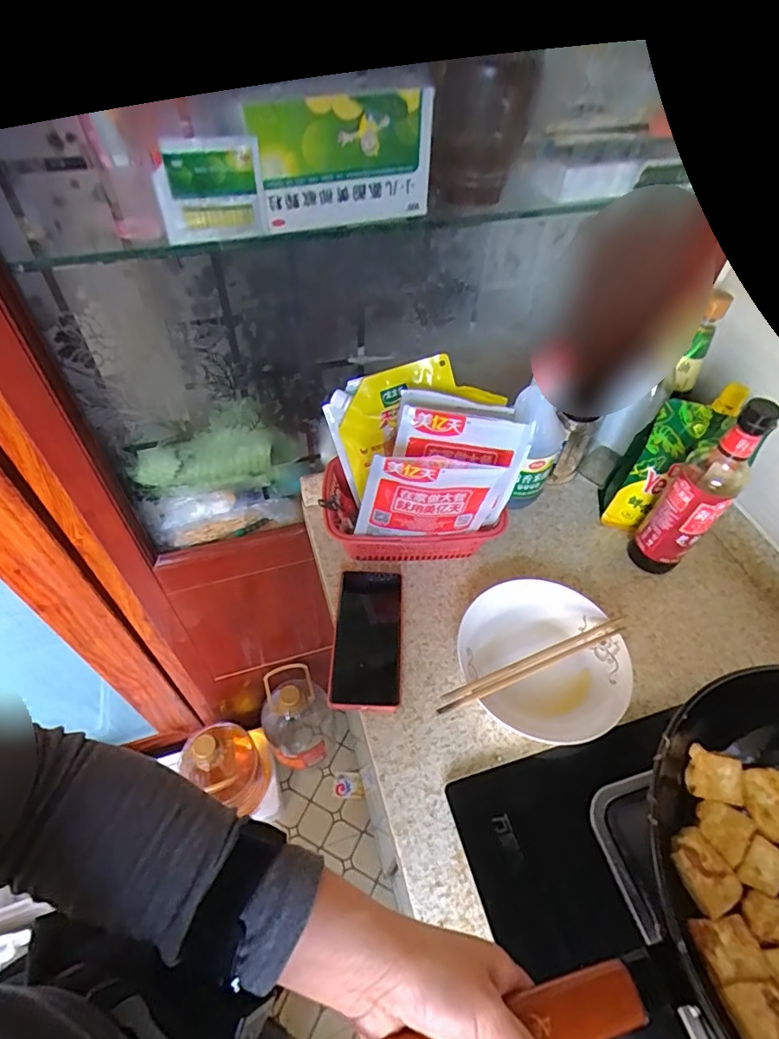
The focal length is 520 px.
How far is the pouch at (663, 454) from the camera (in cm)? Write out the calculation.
Edge pixels: (734, 382), (602, 523)
Physical size ≈ 23.9 cm
Size in pixels = √((734 - 602)² + (523 - 382)²) = 193 px
Depth = focal length × physical size / size in pixels = 520 × 23.9 / 193 = 64.4 cm
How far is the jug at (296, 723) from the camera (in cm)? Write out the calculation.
Edge pixels: (296, 663), (296, 769)
Physical size ≈ 23.3 cm
Size in pixels = 769 - 663 = 106 px
Depth = focal length × physical size / size in pixels = 520 × 23.3 / 106 = 114.3 cm
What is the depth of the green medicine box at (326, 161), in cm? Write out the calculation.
Edge pixels: (245, 128), (432, 128)
Physical size ≈ 16.2 cm
Size in pixels = 432 - 245 = 187 px
Depth = focal length × physical size / size in pixels = 520 × 16.2 / 187 = 45.0 cm
